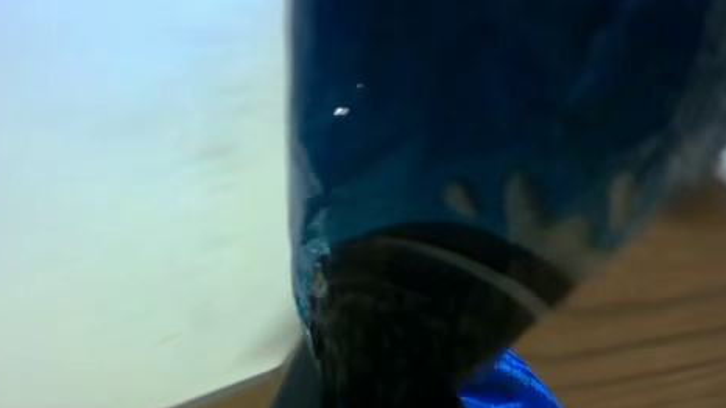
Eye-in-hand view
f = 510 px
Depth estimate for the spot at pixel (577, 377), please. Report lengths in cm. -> 24.2 cm
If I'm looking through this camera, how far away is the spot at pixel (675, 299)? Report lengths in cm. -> 19.2 cm
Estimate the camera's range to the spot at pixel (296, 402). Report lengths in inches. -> 2.7 in
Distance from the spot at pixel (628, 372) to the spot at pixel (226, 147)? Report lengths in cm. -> 19.6 cm
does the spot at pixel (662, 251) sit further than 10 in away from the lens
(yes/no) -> no
